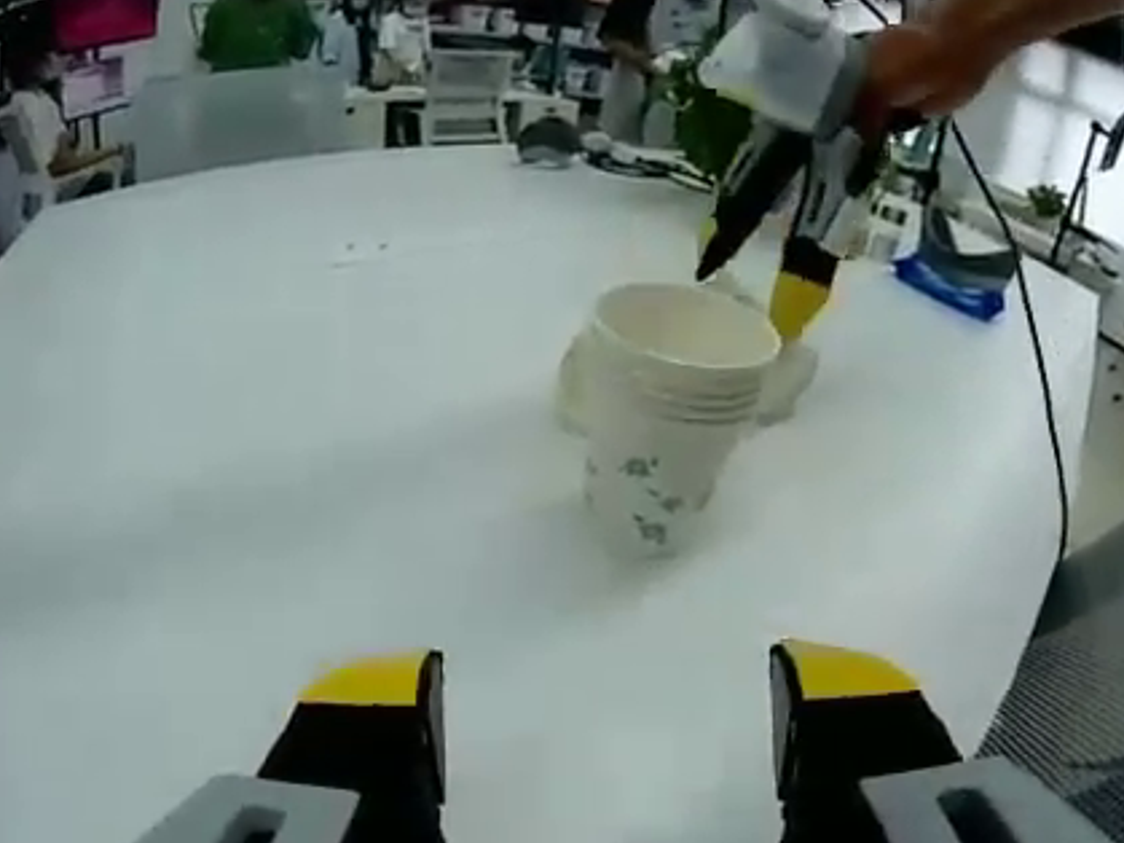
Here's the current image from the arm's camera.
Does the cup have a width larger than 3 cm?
Yes.

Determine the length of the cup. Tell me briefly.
At full length, the cup measures close to 11.4 cm.

